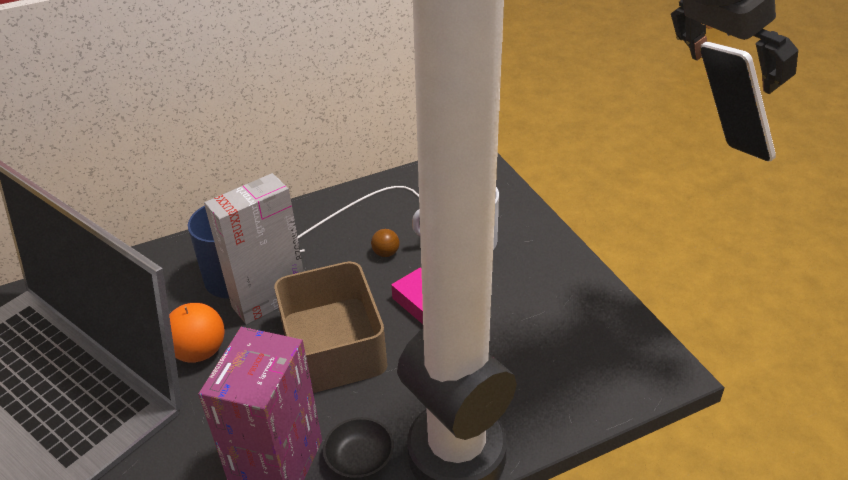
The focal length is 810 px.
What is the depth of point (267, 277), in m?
1.039
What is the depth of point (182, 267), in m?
1.149
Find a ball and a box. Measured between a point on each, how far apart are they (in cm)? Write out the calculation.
Ball: pixel (385, 242), depth ≈ 112.4 cm
Box: pixel (255, 243), depth ≈ 99.7 cm
Difference across the image ≈ 15.3 cm
Depth difference = 112.4 − 99.7 = 12.7 cm
Distance = √(difference across the image² + depth difference²) = √(15.3² + 12.7²) = 19.9 cm
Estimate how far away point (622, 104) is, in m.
2.915
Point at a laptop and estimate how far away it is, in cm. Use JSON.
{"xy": [79, 344], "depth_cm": 102.8}
